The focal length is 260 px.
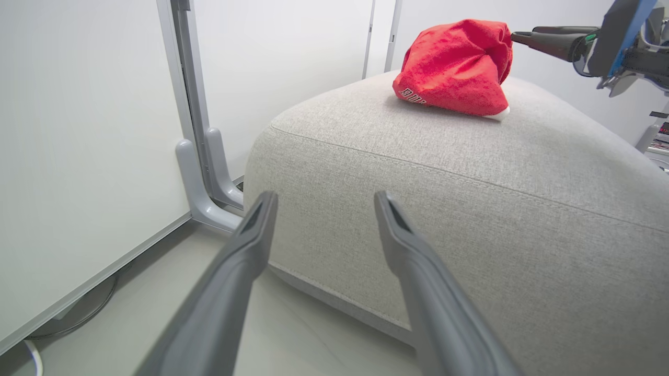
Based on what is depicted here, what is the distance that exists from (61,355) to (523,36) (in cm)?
83.3

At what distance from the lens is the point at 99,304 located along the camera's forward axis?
0.445 metres

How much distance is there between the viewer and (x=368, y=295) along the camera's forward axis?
33.8cm

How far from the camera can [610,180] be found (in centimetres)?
23.2

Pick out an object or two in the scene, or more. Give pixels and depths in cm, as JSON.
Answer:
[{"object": "bunched red garment", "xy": [454, 68], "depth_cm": 31.6}]

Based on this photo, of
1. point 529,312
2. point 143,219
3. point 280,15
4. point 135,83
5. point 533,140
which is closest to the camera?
point 529,312

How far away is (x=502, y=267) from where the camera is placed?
24.1cm

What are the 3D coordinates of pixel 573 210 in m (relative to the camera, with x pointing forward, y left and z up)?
(0.219, -0.213, -0.028)

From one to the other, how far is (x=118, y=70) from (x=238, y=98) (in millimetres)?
275

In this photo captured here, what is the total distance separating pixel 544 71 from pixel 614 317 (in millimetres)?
1211

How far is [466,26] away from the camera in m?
0.315

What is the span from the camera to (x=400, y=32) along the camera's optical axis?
1280 millimetres

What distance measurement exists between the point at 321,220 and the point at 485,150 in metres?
0.201

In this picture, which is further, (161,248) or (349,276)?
(161,248)

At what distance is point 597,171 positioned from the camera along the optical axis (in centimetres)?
24.1

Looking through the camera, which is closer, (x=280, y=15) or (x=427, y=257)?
(x=427, y=257)

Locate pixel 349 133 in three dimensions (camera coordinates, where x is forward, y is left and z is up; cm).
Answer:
(31.5, -2.0, 5.6)

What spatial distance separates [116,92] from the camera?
0.378 metres
